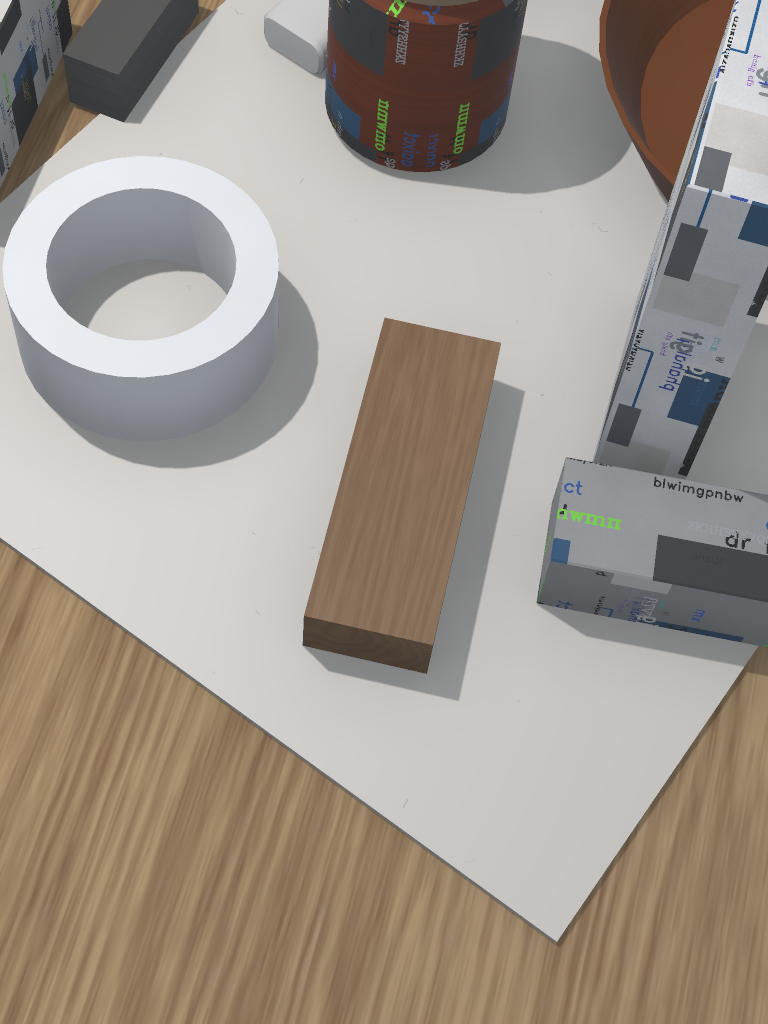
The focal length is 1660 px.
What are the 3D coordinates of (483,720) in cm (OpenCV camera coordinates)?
(3.8, 8.0, 63.4)

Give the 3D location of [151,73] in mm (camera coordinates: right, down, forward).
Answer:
(-108, -204, 772)

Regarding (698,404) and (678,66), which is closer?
(698,404)

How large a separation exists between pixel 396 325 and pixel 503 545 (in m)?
0.101

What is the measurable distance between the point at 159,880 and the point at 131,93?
363 millimetres

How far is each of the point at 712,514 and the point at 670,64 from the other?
267 millimetres

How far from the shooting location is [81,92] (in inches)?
29.86

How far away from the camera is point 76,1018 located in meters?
0.575

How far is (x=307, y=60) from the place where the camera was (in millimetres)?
778

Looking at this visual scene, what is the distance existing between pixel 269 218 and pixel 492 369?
5.38 inches

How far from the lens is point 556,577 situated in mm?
636

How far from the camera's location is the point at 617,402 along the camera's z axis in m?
0.636

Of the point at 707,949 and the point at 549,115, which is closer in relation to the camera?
the point at 707,949

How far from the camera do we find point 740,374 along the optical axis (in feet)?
2.354

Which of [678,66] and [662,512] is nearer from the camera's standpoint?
[662,512]

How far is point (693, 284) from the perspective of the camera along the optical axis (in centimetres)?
56.4

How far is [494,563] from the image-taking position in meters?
0.666
